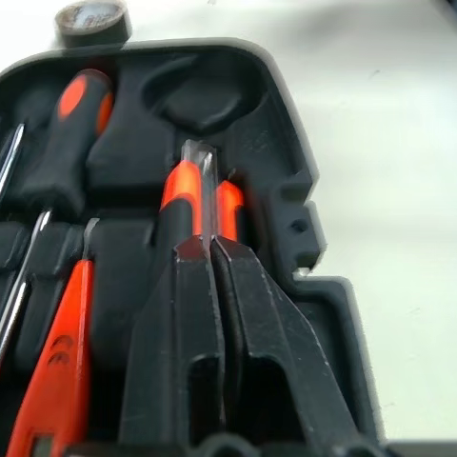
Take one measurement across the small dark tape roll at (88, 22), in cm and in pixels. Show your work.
True size ≈ 4.9 cm
Edge pixels: (57, 26), (129, 19)
Size in pixels = √((129 - 57)² + (26 - 19)²) = 72 px
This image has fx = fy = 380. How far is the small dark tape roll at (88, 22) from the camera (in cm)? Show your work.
Distance = focal length × true size / size in pixels = 380 × 4.9 / 72 = 25.9 cm
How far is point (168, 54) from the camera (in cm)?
18.8
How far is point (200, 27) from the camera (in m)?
0.250
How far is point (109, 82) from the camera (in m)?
0.189
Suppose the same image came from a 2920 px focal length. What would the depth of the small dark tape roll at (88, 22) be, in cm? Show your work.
Distance = focal length × true size / size in pixels = 2920 × 4.9 / 72 = 198.7 cm
